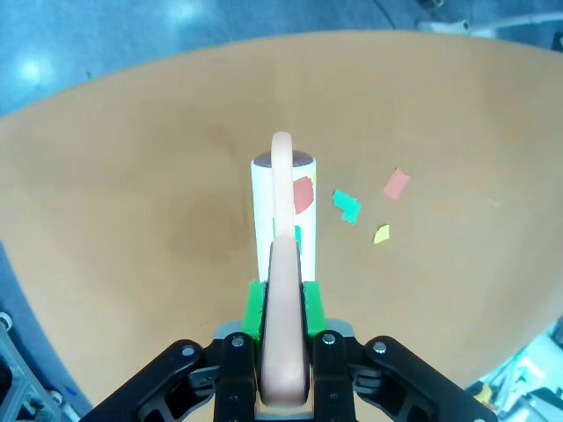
- pixel 179,301 compared to pixel 60,25, nearer: Pixel 179,301.
- pixel 438,389 camera range: 0.08m.
- depth of pixel 194,114: 0.26m.
- distance camera to pixel 86,110: 0.23m.
- estimated 3D distance, pixel 194,114 to pixel 492,114: 0.34m.
